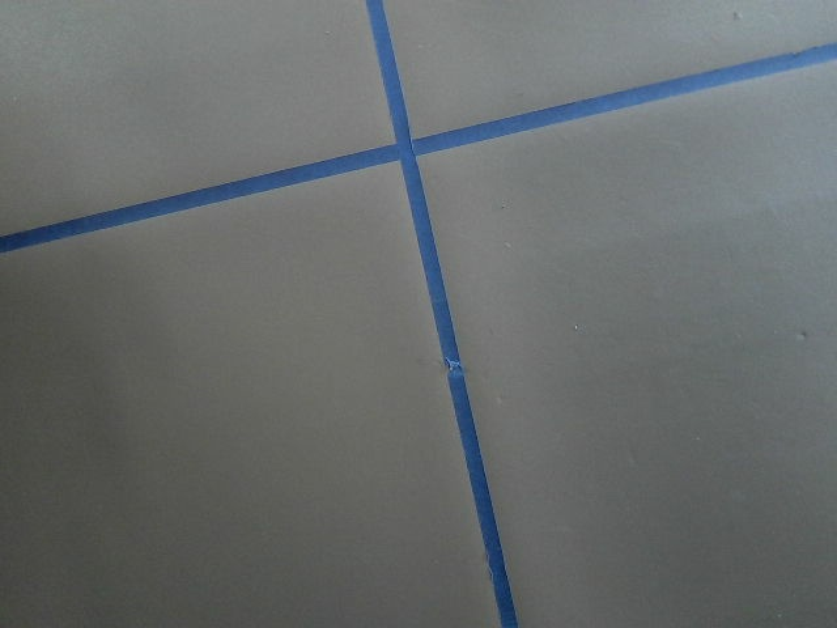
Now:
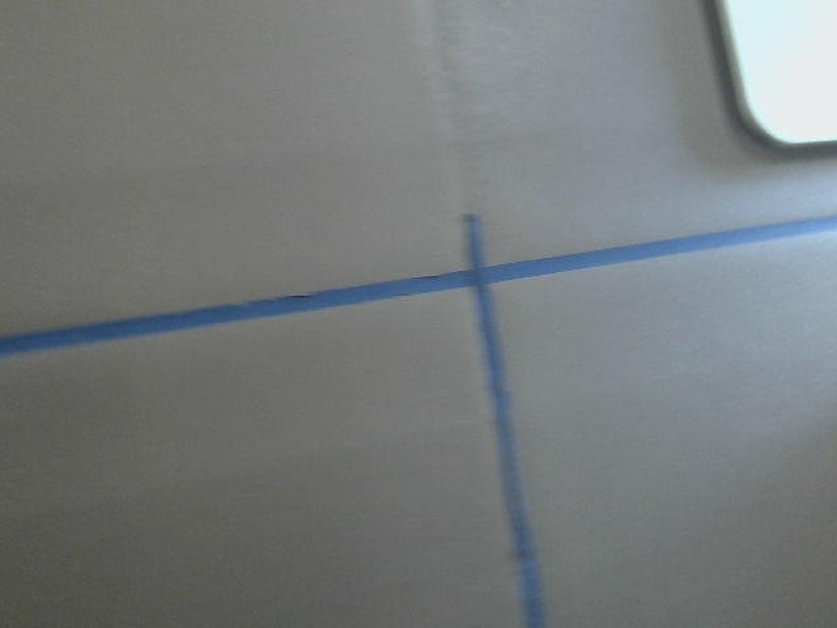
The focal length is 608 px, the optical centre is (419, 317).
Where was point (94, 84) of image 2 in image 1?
out of view
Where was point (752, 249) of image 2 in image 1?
out of view
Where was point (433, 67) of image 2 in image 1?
out of view
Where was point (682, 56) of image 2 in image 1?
out of view
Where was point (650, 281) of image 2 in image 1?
out of view
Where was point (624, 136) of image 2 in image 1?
out of view
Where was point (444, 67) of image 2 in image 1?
out of view
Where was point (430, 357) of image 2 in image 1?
out of view
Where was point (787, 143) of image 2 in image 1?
out of view
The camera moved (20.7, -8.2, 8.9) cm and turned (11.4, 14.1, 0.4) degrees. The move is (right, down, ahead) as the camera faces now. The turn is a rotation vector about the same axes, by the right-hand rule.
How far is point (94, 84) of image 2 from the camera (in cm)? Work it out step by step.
Match in image 1: out of view, so can't triangulate
Estimated depth ~ 33.4 cm
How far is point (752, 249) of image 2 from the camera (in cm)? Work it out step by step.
Match in image 1: out of view, so can't triangulate
Estimated depth ~ 40.1 cm
